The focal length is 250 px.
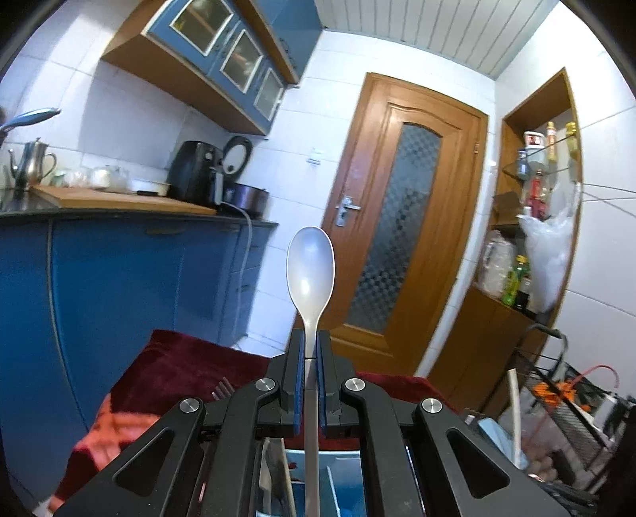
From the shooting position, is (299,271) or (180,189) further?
(180,189)

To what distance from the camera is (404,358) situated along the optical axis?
1.423 m

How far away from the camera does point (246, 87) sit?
3.080 feet

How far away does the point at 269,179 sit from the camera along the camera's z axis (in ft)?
4.720

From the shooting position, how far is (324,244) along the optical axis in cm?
14.7

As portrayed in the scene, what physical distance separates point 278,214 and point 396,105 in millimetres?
1031

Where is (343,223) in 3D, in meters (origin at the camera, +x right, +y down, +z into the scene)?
(0.175, -0.278, 1.375)

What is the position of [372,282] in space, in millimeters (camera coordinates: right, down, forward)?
(348, 59, 1407)

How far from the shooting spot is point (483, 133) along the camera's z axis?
111.6 cm

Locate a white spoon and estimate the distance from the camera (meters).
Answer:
[311,271], 0.139 meters

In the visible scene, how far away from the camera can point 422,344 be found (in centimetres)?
139.2

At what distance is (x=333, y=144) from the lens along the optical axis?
52.53 inches

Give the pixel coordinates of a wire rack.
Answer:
(565, 402)

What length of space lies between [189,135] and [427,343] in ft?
6.165

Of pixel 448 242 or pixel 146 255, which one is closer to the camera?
pixel 146 255

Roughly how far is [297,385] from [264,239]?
55.07 inches

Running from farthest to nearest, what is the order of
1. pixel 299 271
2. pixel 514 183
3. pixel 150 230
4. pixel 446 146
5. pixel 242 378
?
pixel 446 146
pixel 514 183
pixel 150 230
pixel 242 378
pixel 299 271

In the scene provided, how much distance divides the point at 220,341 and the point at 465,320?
1321mm
